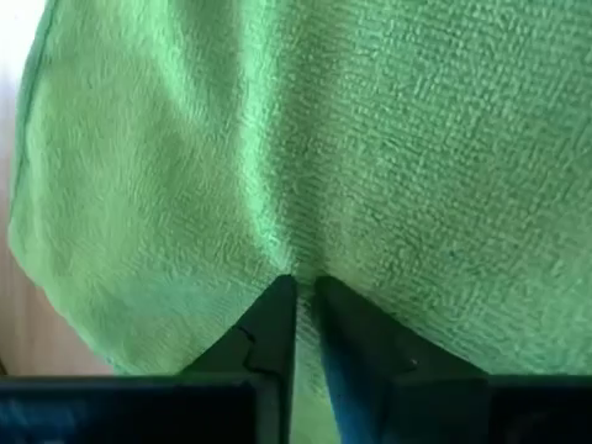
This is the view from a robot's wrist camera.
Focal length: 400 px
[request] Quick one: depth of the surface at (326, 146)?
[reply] Its depth is about 0.096 m.
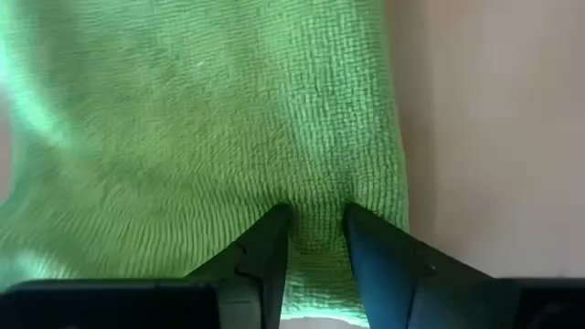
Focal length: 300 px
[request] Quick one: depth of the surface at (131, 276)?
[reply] Its depth is about 0.113 m.
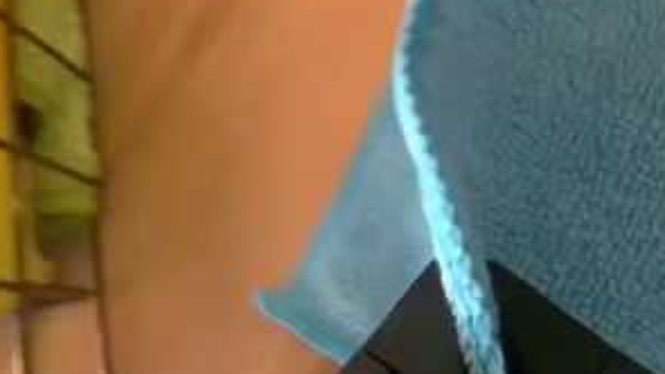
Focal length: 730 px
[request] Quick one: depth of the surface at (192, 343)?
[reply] Its depth is about 0.182 m.
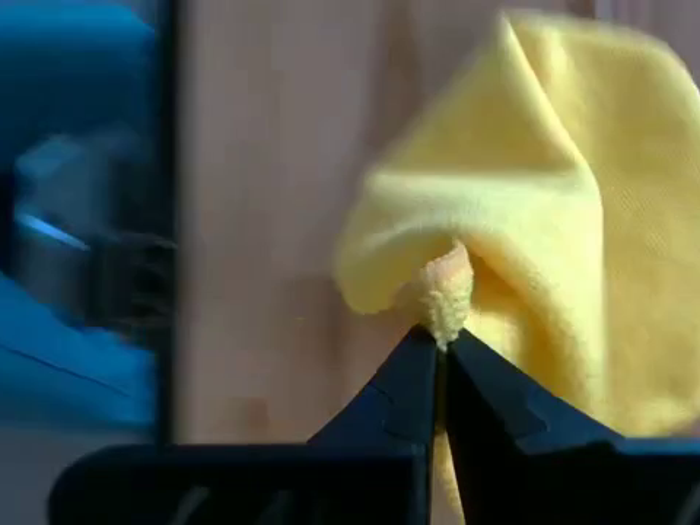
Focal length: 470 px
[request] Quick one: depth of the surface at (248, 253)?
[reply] Its depth is about 0.273 m.
